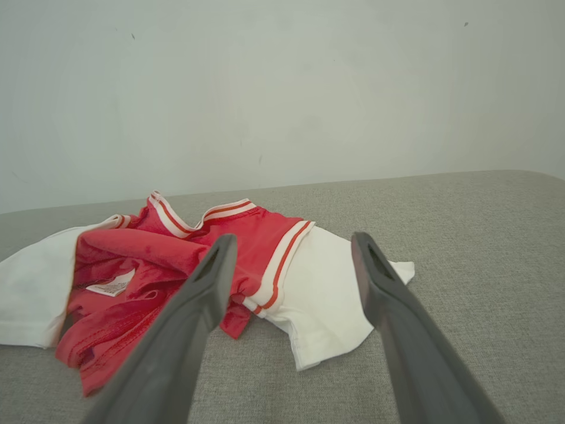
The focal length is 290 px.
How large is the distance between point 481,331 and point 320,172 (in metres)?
0.450

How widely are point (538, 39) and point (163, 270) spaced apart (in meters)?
0.651

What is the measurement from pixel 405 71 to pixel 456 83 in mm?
93

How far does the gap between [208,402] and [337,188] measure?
31.4 centimetres

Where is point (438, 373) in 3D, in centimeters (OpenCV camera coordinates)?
(3.3, 3.4, 5.6)

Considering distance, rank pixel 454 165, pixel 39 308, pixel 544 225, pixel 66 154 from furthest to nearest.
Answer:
pixel 66 154 → pixel 454 165 → pixel 544 225 → pixel 39 308

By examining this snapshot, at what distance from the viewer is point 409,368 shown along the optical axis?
6.0 cm

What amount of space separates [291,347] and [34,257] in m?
0.224

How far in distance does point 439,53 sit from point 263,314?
0.528 meters

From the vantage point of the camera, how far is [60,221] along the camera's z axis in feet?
1.413

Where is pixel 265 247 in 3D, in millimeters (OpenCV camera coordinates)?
(-15, 32, 264)

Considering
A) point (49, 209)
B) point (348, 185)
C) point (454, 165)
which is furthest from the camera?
point (454, 165)

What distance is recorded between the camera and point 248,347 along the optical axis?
0.194 meters

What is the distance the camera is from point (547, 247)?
9.34 inches

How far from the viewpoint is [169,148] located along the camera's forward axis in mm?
616

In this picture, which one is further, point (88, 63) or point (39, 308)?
point (88, 63)

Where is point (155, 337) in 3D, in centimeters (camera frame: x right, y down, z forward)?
(-3.0, 3.0, 6.8)

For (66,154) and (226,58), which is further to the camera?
(66,154)

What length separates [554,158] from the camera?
1.693 feet

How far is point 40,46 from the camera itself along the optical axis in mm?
565

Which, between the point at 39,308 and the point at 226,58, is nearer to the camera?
the point at 39,308

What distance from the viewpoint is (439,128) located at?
527 millimetres

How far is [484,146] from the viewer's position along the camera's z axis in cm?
52.8
